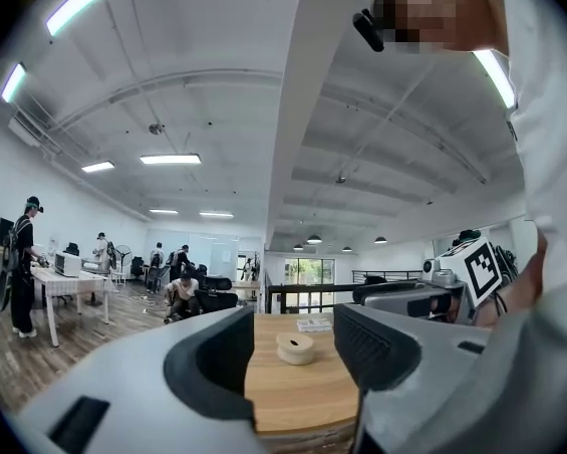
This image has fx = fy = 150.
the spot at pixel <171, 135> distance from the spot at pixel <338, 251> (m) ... 6.8
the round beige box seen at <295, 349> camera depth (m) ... 0.6
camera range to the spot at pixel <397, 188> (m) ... 4.1
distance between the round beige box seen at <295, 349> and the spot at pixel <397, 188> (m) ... 5.3
